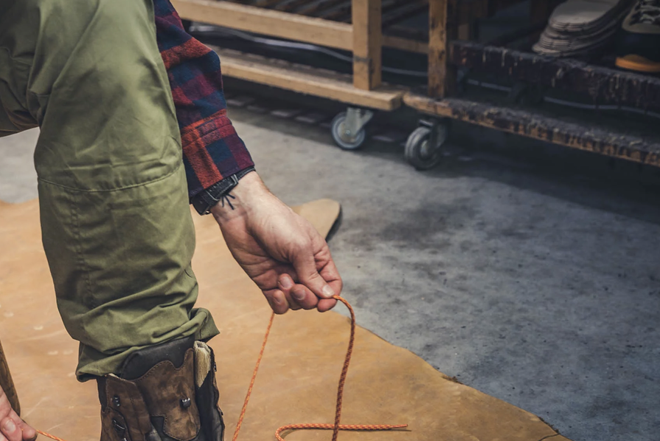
<question>Does the wooden plank seen at [305, 81] surpass 0.09 m in width? Yes or no?</question>
<answer>no</answer>
<question>Camera distance of the wooden plank seen at [305, 81]? Give it in metres.</question>
<answer>The wooden plank seen at [305, 81] sits about 2.37 m away.</answer>
